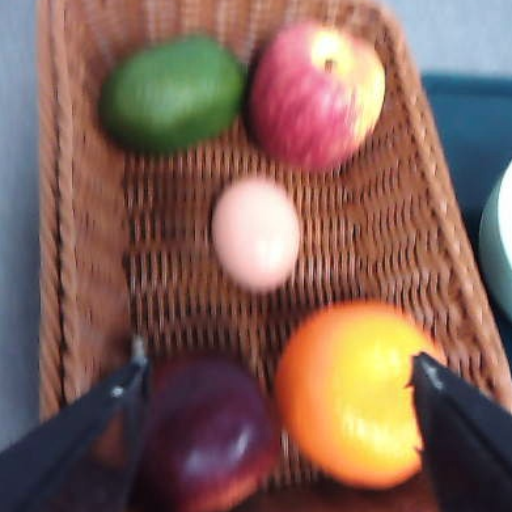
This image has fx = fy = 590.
[request] If a robot sorting these two by position mixed up its rule and ordered them right-to-left instead of left-to-right, which comes first, the green avocado-like fruit at [172, 96] or the apple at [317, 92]?
[reply] the apple
[request] In a horizontally flipped copy of this photo, which side of the apple would the green avocado-like fruit at [172, 96] be on: left or right?
[reply] right
[request] If I pad the canvas so the basket at [128, 266] ends up centred, which side needs the extra padding, left or right?
[reply] left
